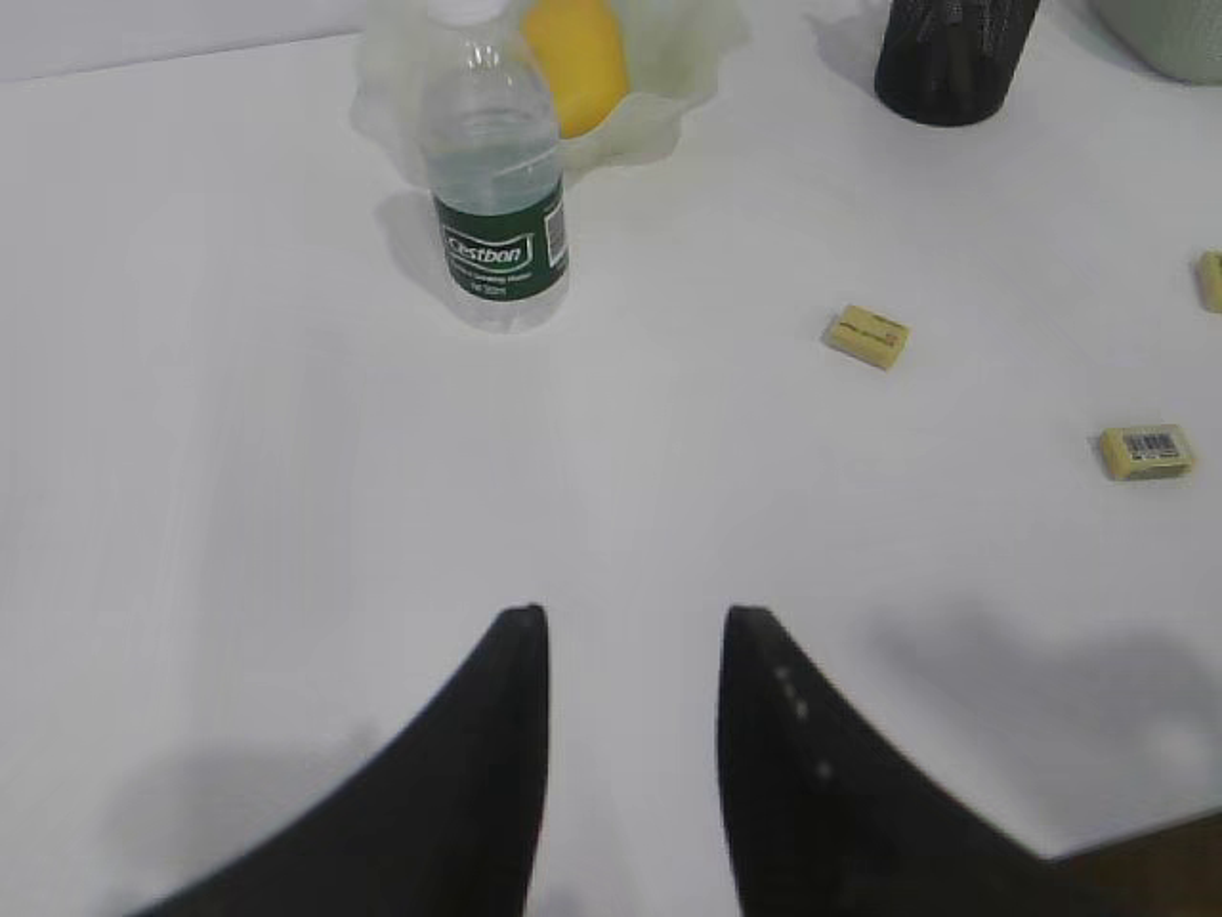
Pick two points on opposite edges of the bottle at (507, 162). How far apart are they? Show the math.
Actual size ~ 5.6 cm
Opposite edges: (428, 170), (559, 158)
Size in the image = sqrt((559 - 428)**2 + (170 - 158)**2) = 132 px
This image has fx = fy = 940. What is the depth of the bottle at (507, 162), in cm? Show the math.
Distance = focal length * actual size / size in the image = 940 * 5.6 / 132 = 39.9 cm
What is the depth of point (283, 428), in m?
0.43
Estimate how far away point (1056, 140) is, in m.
0.55
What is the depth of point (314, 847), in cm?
6.9
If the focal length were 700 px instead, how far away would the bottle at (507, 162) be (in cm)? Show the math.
Distance = focal length * actual size / size in the image = 700 * 5.6 / 132 = 29.7 cm
